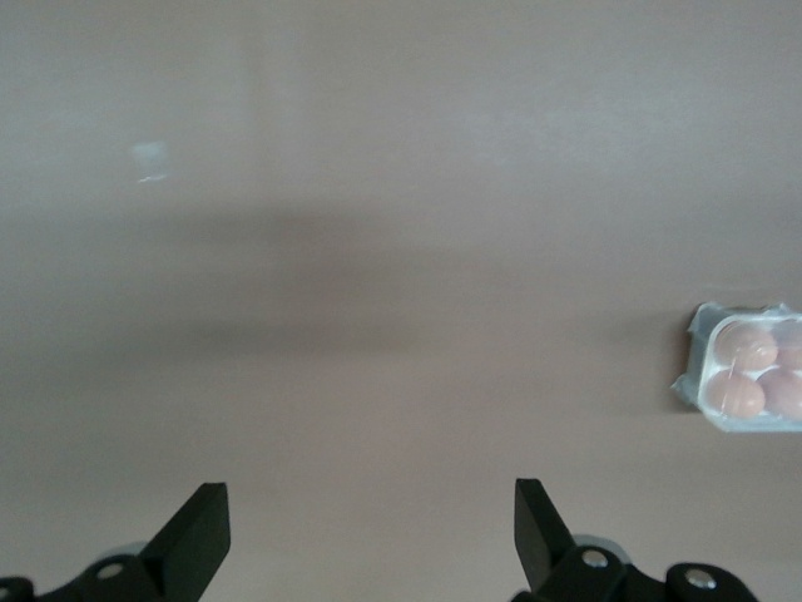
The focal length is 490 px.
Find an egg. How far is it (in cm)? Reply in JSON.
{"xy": [733, 394], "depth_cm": 41.9}
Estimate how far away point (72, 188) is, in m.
0.406
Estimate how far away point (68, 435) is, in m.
0.470
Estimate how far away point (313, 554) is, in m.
0.515
